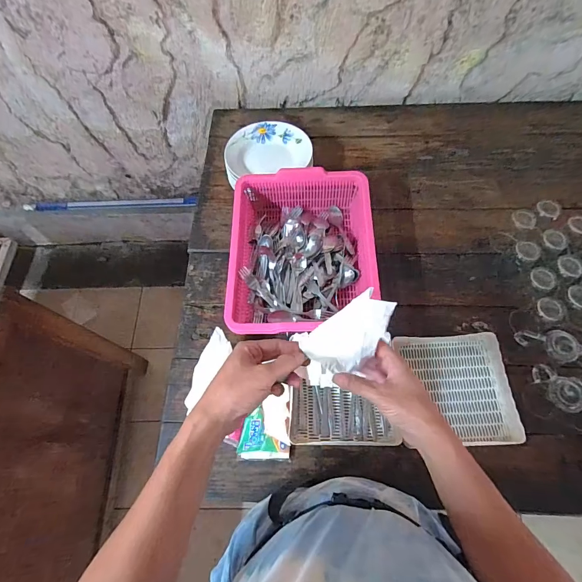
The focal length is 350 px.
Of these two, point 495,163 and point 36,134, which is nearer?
point 495,163

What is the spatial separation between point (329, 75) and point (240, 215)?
57.7cm

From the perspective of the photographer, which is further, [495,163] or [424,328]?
[495,163]

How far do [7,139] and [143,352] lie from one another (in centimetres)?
96.2

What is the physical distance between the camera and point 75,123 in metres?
1.216

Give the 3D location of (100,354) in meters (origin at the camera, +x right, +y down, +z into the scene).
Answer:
(-0.617, 0.207, 1.133)

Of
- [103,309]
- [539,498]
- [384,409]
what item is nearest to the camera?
[384,409]

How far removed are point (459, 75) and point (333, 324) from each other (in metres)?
0.987

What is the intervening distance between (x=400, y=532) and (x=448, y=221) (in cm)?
73.3

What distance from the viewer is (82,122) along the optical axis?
121.2cm

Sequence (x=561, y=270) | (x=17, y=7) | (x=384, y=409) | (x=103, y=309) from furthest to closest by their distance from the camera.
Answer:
(x=103, y=309) → (x=17, y=7) → (x=561, y=270) → (x=384, y=409)

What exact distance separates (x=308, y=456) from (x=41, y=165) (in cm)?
152.3

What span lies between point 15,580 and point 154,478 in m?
0.797

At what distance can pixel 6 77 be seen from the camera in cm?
106.4

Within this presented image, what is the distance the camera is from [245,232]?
32.47 inches

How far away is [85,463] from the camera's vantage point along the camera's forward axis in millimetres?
1033

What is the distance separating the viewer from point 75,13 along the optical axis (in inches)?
34.78

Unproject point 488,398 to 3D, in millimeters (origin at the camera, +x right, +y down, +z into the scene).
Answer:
(394, 215, 699)

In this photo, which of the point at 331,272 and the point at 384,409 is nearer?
the point at 384,409

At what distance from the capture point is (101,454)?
1.103m

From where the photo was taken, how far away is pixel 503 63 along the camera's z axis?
38.60 inches

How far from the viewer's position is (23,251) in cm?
172.7

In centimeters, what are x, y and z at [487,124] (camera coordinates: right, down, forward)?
(60.5, -51.3, 107.7)
